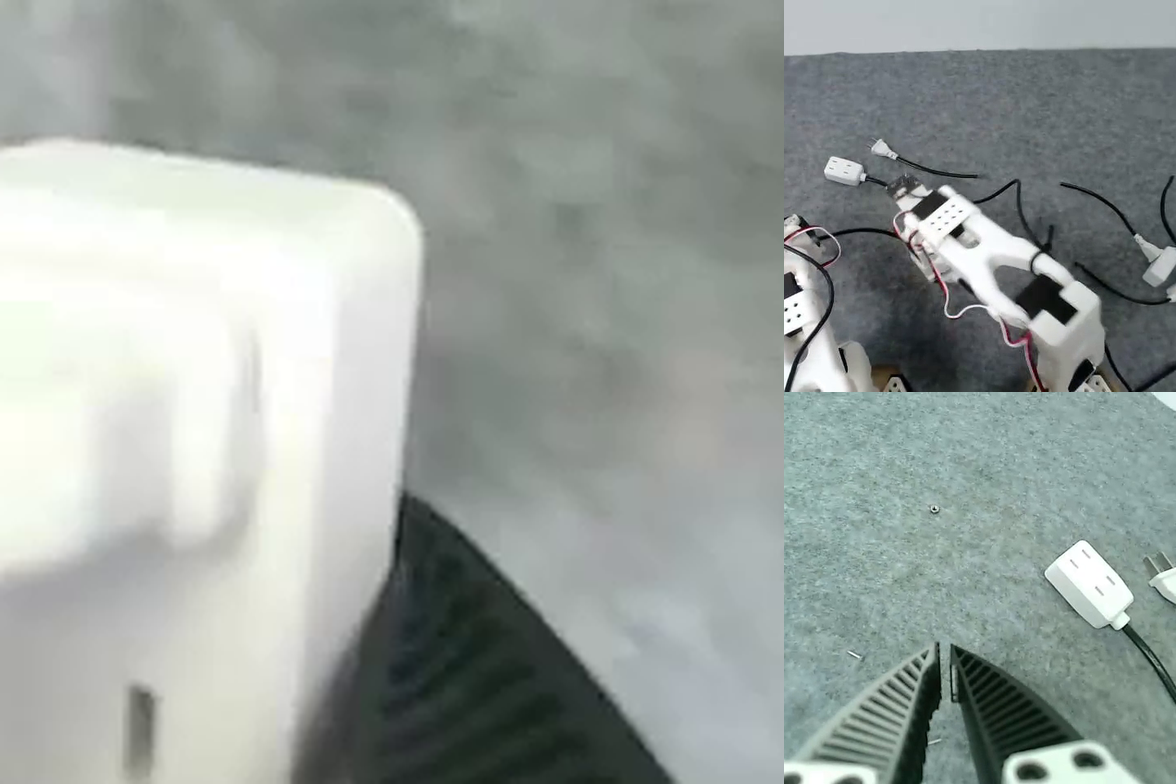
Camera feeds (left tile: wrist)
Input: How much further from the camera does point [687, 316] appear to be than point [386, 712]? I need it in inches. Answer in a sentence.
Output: Point [687, 316] sits deeper in the scene than point [386, 712], by 1.5 in.
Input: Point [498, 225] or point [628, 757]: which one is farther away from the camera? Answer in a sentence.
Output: Of point [498, 225] and point [628, 757], the one sitting further away is point [498, 225].
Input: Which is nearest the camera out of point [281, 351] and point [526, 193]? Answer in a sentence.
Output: In this photo, of point [281, 351] and point [526, 193], the one closer to the camera is point [281, 351].
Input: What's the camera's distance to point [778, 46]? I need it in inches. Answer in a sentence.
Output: The distance between the camera and point [778, 46] comes out to 5.0 in.
